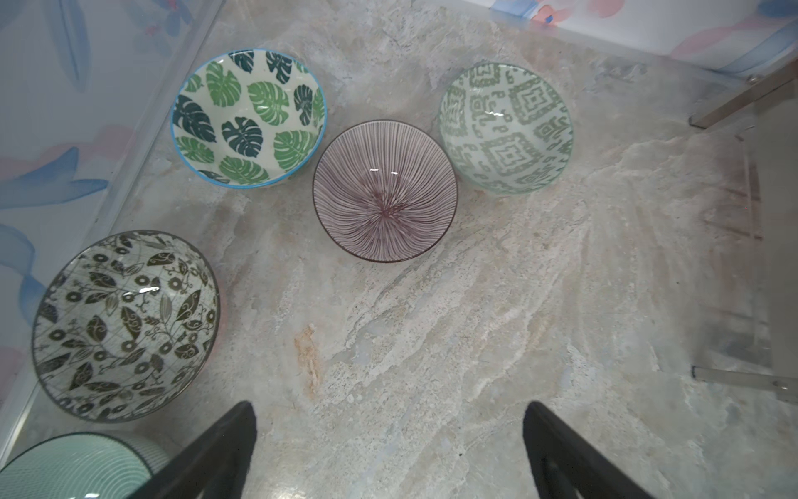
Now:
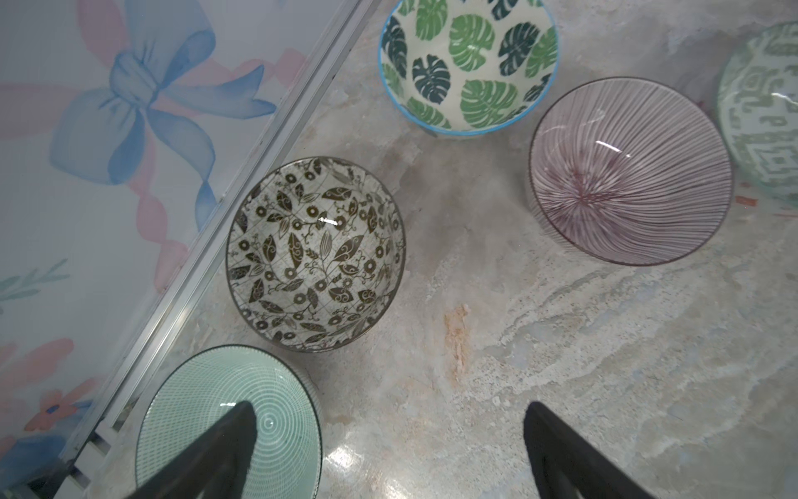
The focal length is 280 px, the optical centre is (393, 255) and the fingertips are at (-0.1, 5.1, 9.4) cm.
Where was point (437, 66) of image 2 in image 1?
[248, 125]
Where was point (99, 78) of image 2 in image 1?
out of view
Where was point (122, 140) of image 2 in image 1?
out of view
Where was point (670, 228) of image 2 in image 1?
[436, 223]
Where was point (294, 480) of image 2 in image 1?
out of view
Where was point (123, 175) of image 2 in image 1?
out of view
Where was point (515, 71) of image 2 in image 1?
[309, 121]
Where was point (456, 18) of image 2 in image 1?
[250, 86]
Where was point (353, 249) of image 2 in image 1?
[194, 304]
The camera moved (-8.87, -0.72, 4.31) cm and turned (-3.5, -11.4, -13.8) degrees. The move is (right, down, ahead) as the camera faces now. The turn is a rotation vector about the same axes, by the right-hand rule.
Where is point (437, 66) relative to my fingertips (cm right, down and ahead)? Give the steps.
Match in image 1: (248, 125)
Lens distortion: small
Corrected for the turn = (248, 125) rotated by (3.5, 11.4, 13.8) degrees = (344, 90)
Parallax in x = 344 - 437 = -93 px
Pixels from centre = 344 - 393 = -49 px
Depth = (focal length × move right - pixels from centre × move ahead) / parallax = (280 × (-8.87) - (-49) × 4.31) / (-93) = (-2483.6 - (-211.19)) / (-93) = -2272.41 / (-93) = 24.4 cm
Right of the camera ≈ 3.9 cm
Down from the camera ≈ -15.4 cm
From the fingertips = (right, down, depth) - fingertips = (3.9, -15.4, 24.4) - (-0.1, 5.1, 9.4) = (4.0, -20.5, 15.0) cm
Would the fingertips close on that exact spot? no
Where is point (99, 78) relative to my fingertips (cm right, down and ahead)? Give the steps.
Match in image 1: out of view, so can't triangulate
Estimated depth ≈ 17.3 cm
Right of the camera ≈ -18.2 cm
Down from the camera ≈ -10.3 cm
From the fingertips = (right, down, depth) - fingertips = (-18.2, -10.3, 17.3) - (-0.1, 5.1, 9.4) = (-18.1, -15.4, 7.9) cm
Would the fingertips close on that exact spot? no
